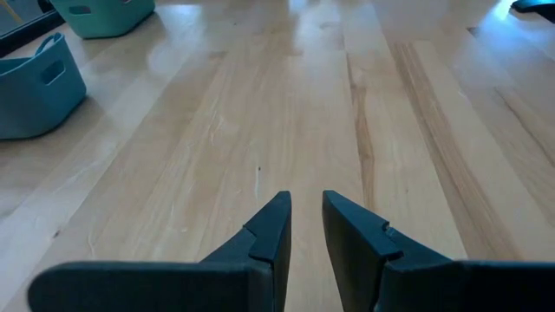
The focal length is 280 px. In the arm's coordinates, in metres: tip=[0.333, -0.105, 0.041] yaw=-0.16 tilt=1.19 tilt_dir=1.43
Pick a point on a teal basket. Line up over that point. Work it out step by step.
Teal basket: at (43, 89)
Where the gripper would land: (305, 268)
Offset right in the picture ~ -0.211 m
Offset up in the picture ~ 0.146 m
Picture right, in the arm's axes = (cos(yaw), sin(yaw)) = (cos(-0.16), sin(-0.16)) = (0.987, -0.159)
Picture up, in the arm's axes = (-sin(yaw), cos(yaw)) = (0.159, 0.987)
Move = offset right * picture right + offset up * picture up = -0.211 * (0.987, -0.159) + 0.146 * (0.159, 0.987) = (-0.185, 0.178) m
Target = tip + move = (0.333, -0.105) + (-0.185, 0.178) = (0.148, 0.073) m
Length of the move = sqrt((-0.185)**2 + 0.178**2) = 0.257 m
Already lined up (within 0.02 m)? 0.257 >= 0.02, so no
